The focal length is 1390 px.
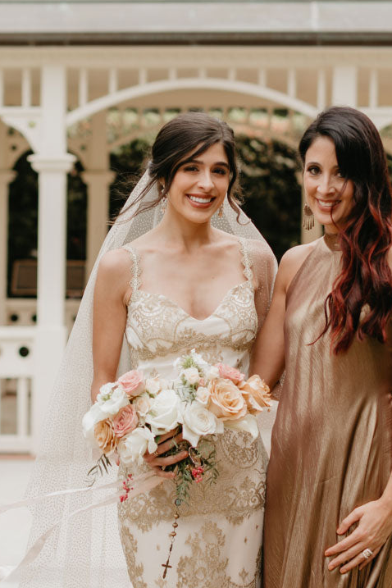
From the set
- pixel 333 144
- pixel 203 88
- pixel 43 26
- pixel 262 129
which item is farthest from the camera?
pixel 262 129

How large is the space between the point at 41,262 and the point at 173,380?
7130 millimetres

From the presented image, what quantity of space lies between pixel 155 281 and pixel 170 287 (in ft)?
0.15

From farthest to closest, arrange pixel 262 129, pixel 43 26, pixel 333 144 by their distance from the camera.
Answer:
pixel 262 129 > pixel 43 26 > pixel 333 144

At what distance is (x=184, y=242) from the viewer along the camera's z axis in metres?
3.79

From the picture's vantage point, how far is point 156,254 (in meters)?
3.79

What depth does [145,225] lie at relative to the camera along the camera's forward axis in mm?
4216

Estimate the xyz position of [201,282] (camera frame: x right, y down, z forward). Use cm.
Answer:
(1, -3, 375)

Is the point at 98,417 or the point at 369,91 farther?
the point at 369,91

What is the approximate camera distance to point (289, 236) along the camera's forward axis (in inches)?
583

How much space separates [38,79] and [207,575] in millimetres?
8320

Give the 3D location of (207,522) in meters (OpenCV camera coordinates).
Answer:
(0.03, 0.60, 3.66)

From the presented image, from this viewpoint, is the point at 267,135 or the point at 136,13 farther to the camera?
the point at 267,135

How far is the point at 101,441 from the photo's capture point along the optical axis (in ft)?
11.6

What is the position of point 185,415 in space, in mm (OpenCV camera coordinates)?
(-24, 294, 3384)

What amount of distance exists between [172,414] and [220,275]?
1.73 feet

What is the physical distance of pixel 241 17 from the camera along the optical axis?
1005 cm

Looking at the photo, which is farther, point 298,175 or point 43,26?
point 298,175

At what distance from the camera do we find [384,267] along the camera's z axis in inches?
136

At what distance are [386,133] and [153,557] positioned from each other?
11026 millimetres

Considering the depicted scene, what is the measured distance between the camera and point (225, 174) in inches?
146

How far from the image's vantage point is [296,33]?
9.85 metres

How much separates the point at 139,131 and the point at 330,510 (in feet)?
36.3
